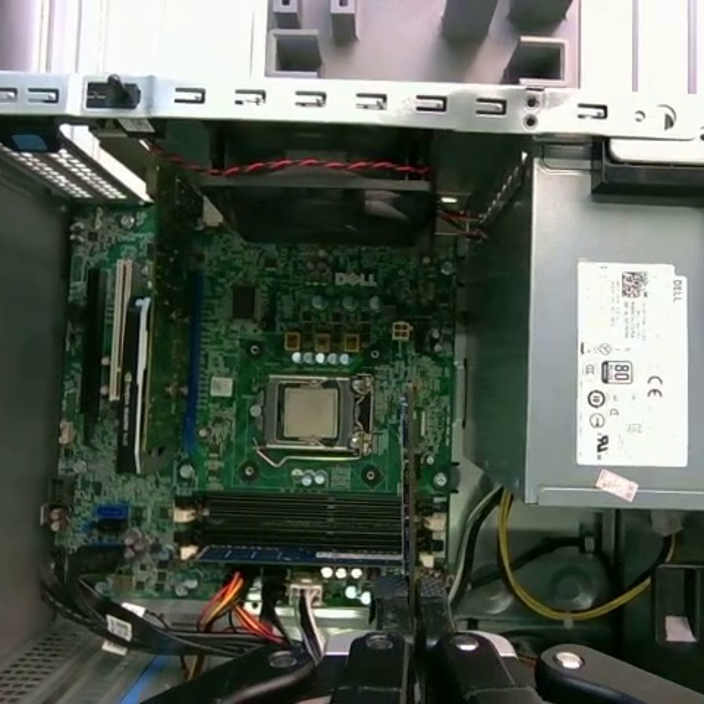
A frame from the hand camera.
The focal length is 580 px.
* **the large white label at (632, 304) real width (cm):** 4.2
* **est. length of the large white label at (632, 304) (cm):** 7.7
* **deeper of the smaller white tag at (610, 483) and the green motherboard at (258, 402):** green motherboard
